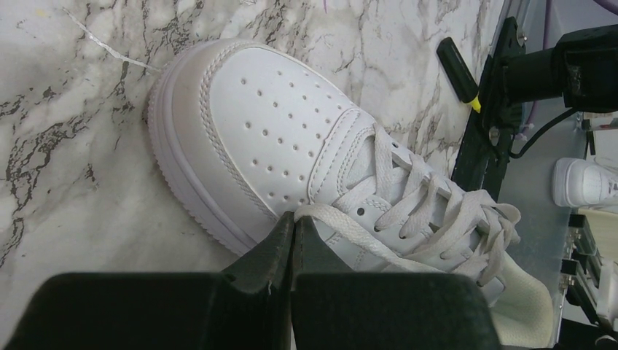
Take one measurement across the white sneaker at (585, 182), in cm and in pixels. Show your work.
True size ≈ 8.8 cm
Opposite edges: (585, 160), (585, 205)
Size in the image = 205 − 160 = 45 px
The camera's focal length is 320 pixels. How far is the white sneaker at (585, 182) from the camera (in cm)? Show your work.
Depth = focal length × true size / size in the image = 320 × 8.8 / 45 = 62.6 cm
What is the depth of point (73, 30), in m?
0.136
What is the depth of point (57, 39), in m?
0.133
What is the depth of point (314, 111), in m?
0.147
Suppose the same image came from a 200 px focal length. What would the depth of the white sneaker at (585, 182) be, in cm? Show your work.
Depth = focal length × true size / size in the image = 200 × 8.8 / 45 = 39.1 cm
